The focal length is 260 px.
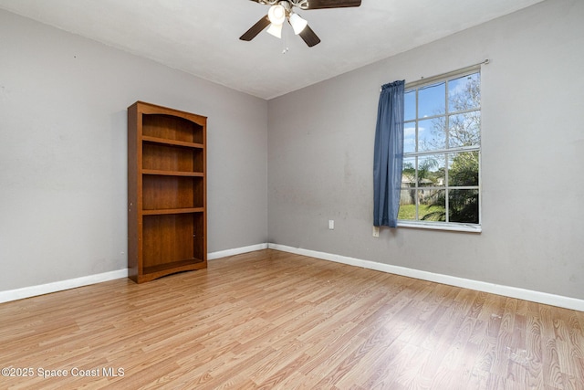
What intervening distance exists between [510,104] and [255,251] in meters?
3.91

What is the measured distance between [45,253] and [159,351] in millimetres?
1967

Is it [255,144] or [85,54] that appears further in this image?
[255,144]

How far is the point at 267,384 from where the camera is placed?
1.38 metres

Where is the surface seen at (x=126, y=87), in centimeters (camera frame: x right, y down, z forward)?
(-203, -132, 318)

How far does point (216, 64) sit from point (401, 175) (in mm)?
2838

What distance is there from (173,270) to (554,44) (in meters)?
4.52

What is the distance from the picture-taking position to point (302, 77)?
3938 mm

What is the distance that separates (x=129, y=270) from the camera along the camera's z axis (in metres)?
3.15

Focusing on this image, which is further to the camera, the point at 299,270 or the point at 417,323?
the point at 299,270

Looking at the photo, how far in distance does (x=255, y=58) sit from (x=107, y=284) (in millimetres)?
3243

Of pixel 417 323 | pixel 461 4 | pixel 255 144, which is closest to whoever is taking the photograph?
pixel 417 323

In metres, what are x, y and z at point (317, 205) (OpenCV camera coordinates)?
(0.40, 0.16, 4.14)

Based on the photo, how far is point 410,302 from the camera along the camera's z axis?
2422 millimetres

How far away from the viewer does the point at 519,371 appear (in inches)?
58.4

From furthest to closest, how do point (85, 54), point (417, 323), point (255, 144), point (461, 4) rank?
point (255, 144), point (85, 54), point (461, 4), point (417, 323)

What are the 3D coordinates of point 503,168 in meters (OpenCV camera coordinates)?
(2.09, -0.26, 2.56)

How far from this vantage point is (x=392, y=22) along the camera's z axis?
265 cm

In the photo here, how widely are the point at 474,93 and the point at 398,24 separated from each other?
43.4 inches

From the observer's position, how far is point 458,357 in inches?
63.5

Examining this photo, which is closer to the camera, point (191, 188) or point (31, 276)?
point (31, 276)

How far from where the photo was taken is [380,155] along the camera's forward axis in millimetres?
3334

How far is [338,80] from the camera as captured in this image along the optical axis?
3.85m
